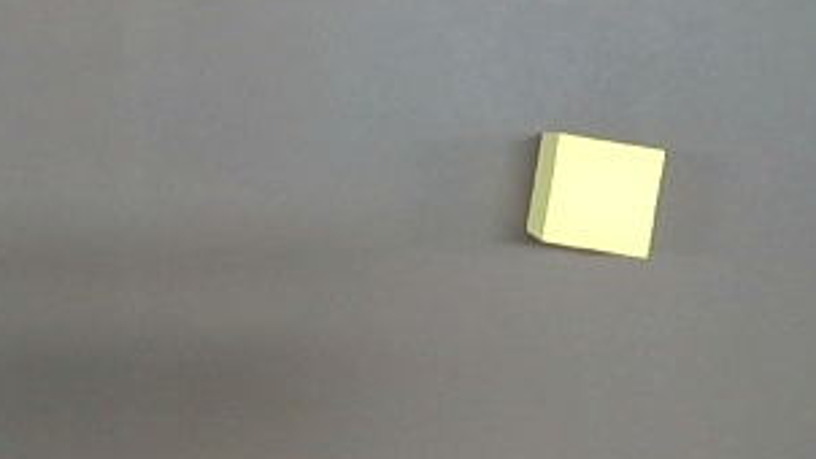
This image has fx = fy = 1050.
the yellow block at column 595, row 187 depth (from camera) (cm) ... 58.7
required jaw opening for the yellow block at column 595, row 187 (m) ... 0.066
